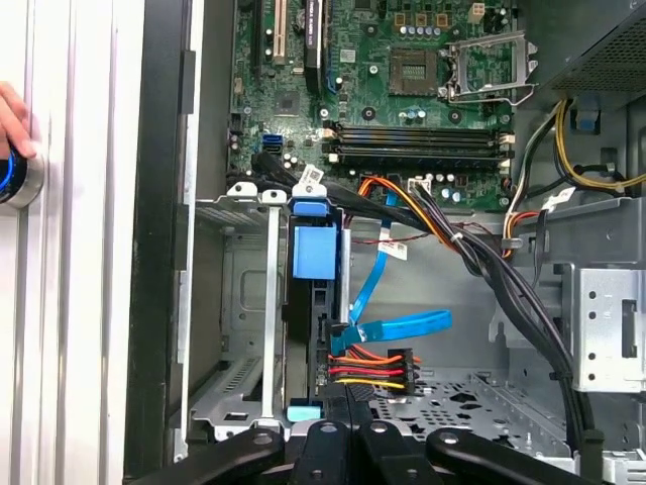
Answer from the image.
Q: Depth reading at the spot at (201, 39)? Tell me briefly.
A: The spot at (201, 39) sits about 197mm away.
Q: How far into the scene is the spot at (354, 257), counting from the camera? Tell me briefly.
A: Roughly 358mm from the viewpoint.
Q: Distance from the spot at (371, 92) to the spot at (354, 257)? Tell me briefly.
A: My estimate is 144mm.
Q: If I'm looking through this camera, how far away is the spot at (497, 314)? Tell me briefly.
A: The camera is 296mm from the spot at (497, 314).
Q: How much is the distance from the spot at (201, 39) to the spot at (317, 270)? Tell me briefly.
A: That's roughly 128mm.
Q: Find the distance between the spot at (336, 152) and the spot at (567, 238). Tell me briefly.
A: Looks like 180mm.
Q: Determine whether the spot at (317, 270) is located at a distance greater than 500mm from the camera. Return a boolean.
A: false
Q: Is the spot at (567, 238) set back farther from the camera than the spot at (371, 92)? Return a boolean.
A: false
